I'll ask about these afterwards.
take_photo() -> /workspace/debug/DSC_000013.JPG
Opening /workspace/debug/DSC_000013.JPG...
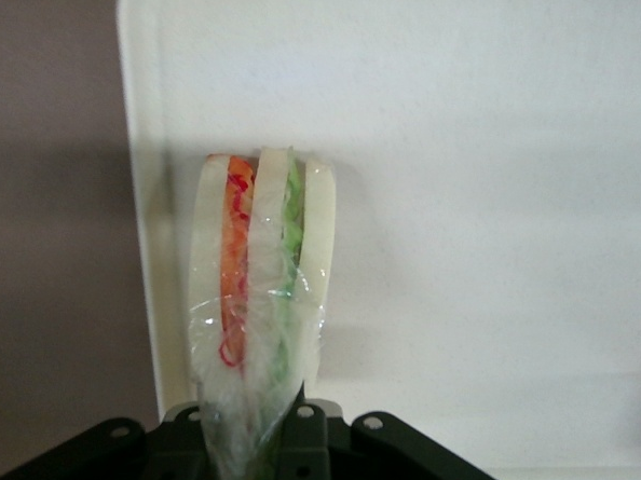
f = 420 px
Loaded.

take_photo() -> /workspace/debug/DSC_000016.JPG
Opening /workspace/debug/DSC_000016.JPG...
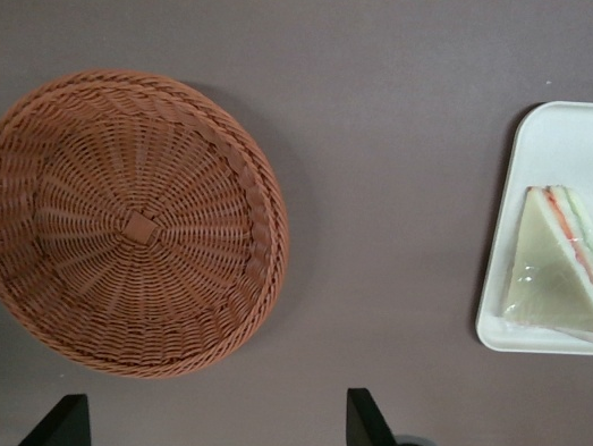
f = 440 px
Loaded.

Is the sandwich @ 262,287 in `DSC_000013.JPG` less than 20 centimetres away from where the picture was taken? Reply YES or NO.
YES

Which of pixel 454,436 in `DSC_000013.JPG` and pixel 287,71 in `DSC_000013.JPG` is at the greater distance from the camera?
Pixel 454,436 in `DSC_000013.JPG`

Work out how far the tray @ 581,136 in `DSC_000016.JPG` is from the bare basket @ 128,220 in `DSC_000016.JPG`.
About 45.1 centimetres

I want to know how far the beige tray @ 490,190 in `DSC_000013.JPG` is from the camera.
About 18.7 centimetres

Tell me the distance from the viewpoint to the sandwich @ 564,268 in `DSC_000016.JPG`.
About 44.2 centimetres

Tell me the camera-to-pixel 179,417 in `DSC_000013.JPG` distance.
About 11.5 centimetres

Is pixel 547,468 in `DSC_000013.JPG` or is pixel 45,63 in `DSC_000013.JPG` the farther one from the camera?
Pixel 547,468 in `DSC_000013.JPG`

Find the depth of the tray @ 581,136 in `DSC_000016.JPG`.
About 43.9 centimetres

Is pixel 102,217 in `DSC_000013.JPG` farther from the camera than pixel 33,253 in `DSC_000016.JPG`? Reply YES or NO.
NO

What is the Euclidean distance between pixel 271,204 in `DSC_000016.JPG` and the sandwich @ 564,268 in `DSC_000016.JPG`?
About 30.0 centimetres

